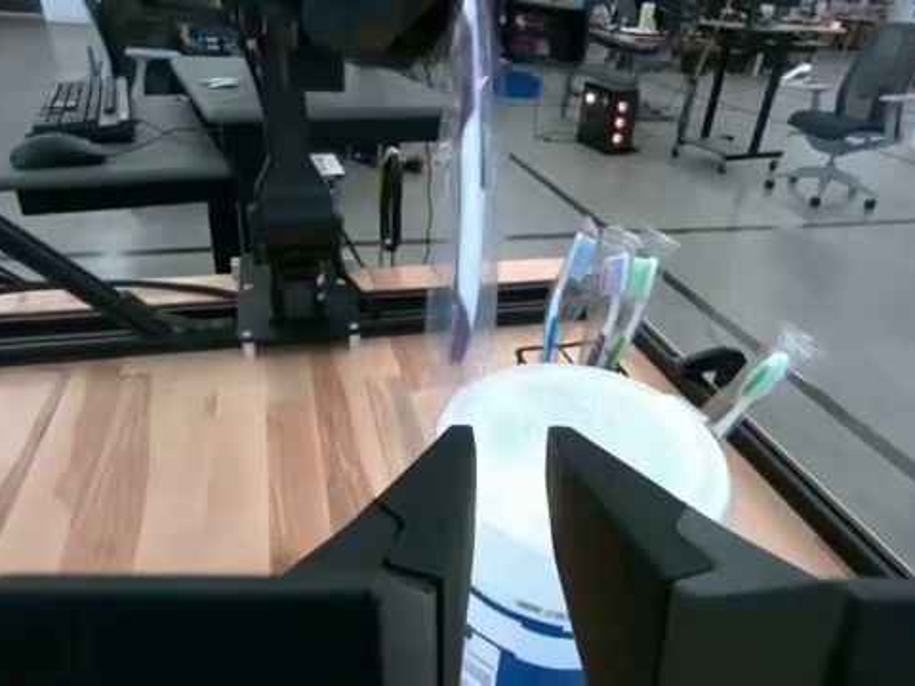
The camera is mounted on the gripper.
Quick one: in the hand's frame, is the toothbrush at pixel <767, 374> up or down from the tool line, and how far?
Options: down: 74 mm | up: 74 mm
down: 74 mm
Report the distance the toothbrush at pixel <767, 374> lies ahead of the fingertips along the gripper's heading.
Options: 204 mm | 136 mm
204 mm
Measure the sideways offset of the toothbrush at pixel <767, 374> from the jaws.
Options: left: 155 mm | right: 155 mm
right: 155 mm
